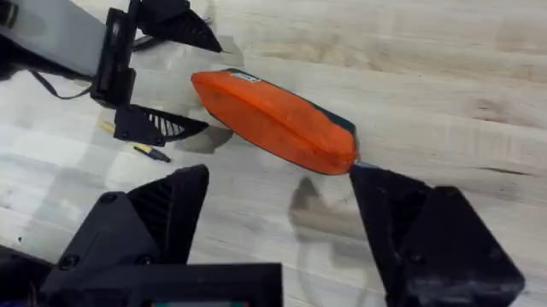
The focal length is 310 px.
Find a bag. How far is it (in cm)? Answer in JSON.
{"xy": [273, 119], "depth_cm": 35.2}
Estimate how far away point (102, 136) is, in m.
0.506
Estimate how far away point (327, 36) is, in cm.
44.3
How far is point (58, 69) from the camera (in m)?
0.321
